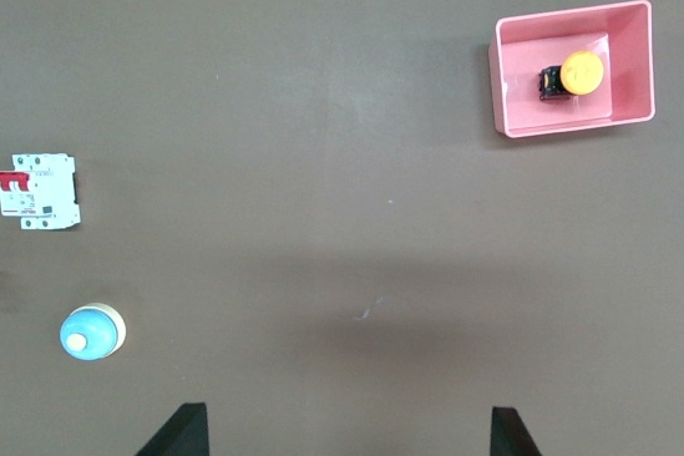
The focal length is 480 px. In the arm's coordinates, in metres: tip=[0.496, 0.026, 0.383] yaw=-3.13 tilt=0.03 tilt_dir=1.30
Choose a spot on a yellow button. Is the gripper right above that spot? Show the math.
Yellow button: at (583, 67)
Spot straight below the gripper: (375, 248)
Gap right in the image ~ 0.194 m
Gap up in the image ~ 0.178 m
Image right, in the arm's axes = (cos(yaw), sin(yaw)) = (cos(-3.13), sin(-3.13)) = (-1.000, -0.012)
Image up, in the arm's axes = (-sin(yaw), cos(yaw)) = (0.012, -1.000)
Move = gap right * image right + gap up * image up = 0.194 * (-1.000, -0.012) + 0.178 * (0.012, -1.000) = (-0.192, -0.180) m
New position = tip + move = (0.496, 0.026) + (-0.192, -0.180) = (0.304, -0.154) m
Length of the move = sqrt((-0.192)**2 + (-0.180)**2) = 0.263 m
Lined up (within 0.02 m)? 0.263 >= 0.02, so no
